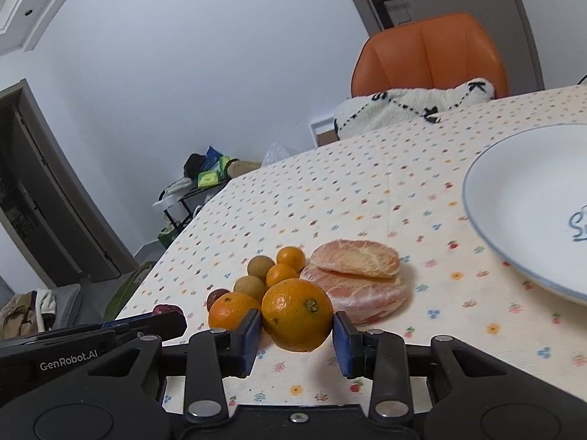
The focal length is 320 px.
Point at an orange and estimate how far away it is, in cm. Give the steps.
Position in the image: (295, 308)
Edge pixels: (293, 351), (300, 279)
Size in pixels = sqrt((300 - 293)**2 + (351 - 279)**2) = 72 px
True size ~ 3.3 cm
Distance from the camera = focal length * true size / size in pixels = 320 * 3.3 / 72 = 14.7 cm
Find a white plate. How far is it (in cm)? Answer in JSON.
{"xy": [547, 196], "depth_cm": 19.2}
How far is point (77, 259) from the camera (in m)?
2.747
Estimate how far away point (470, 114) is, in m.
0.397
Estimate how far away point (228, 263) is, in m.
0.340
